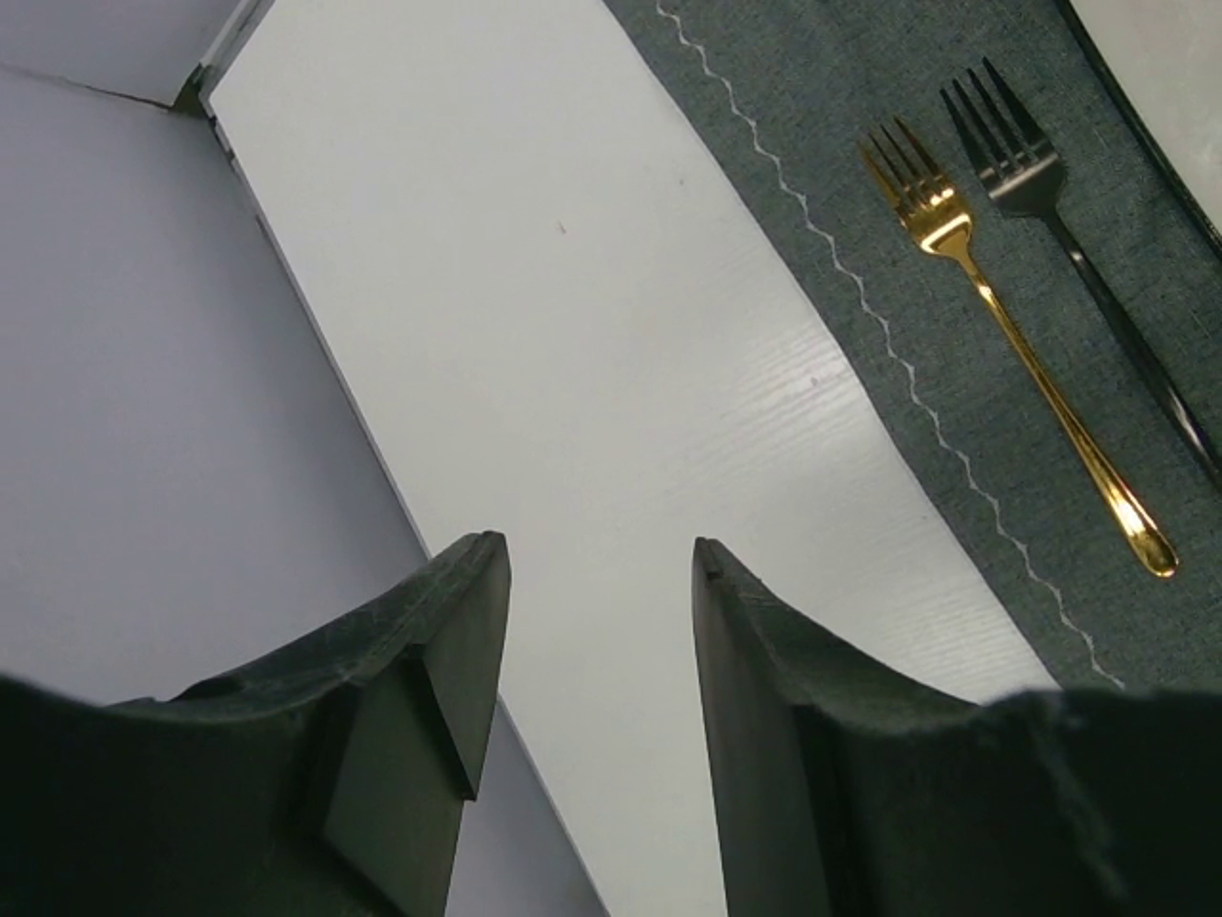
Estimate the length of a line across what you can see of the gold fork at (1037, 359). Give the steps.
Real span ≈ 20.2 cm
Endpoints: (884, 142), (1175, 554)
Span in pixels = √((1175 − 884)² + (554 − 142)²) = 504 px
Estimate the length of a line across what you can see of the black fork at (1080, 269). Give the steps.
Real span ≈ 15.5 cm
Endpoints: (978, 98), (1184, 442)
Span in pixels = √((1184 − 978)² + (442 − 98)²) = 401 px
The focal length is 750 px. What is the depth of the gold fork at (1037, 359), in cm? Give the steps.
Depth = focal length × real span / span in pixels = 750 × 20.2 / 504 = 30.1 cm
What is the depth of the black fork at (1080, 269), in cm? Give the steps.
Depth = focal length × real span / span in pixels = 750 × 15.5 / 401 = 29.0 cm
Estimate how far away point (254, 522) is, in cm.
46.1
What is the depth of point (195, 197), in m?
0.535
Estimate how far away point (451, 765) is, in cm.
10.3
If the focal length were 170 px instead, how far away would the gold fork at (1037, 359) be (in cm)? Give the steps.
Depth = focal length × real span / span in pixels = 170 × 20.2 / 504 = 6.8 cm
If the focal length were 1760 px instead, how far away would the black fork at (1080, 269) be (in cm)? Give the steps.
Depth = focal length × real span / span in pixels = 1760 × 15.5 / 401 = 68.0 cm
